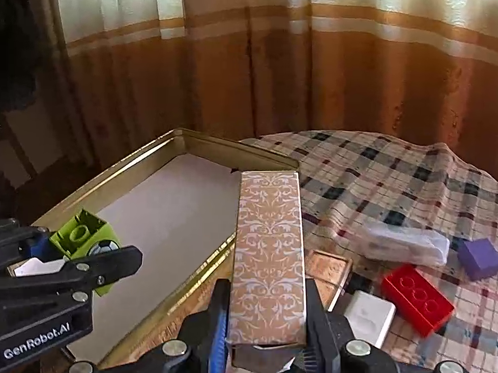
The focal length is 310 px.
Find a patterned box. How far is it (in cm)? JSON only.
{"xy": [268, 313], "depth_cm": 9.6}
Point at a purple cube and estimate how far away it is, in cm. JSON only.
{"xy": [477, 255], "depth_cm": 25.5}
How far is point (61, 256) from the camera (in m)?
0.162
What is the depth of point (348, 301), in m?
0.257
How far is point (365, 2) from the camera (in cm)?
56.2
